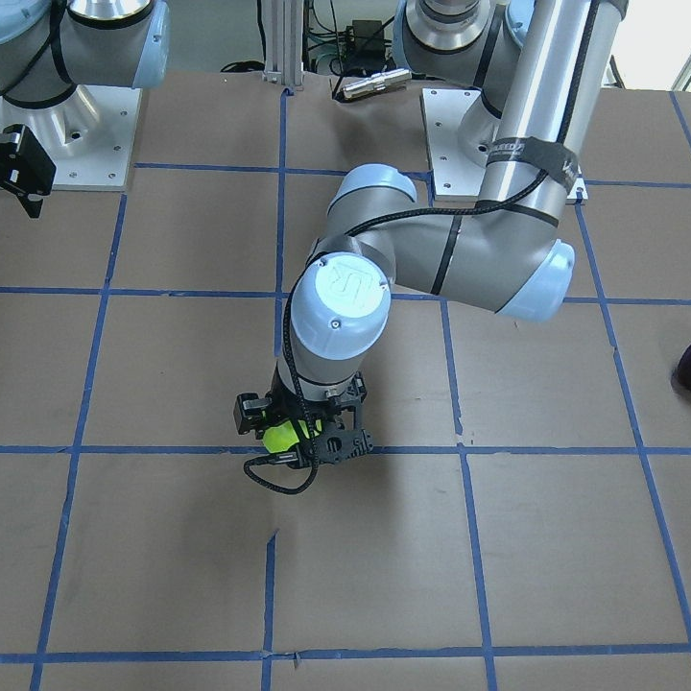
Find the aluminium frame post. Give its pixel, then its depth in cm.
(283, 18), 108.2 cm
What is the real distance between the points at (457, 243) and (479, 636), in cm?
45.7
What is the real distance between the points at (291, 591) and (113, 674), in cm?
20.6
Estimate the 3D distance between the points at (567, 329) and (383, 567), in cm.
44.0
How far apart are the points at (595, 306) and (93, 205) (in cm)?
77.9
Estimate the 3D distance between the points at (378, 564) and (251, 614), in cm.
15.6
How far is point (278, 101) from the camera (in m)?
1.164
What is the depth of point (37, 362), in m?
0.902
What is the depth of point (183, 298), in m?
0.960
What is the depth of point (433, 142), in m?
1.129
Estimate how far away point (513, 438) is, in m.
0.879
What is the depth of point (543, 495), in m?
0.841
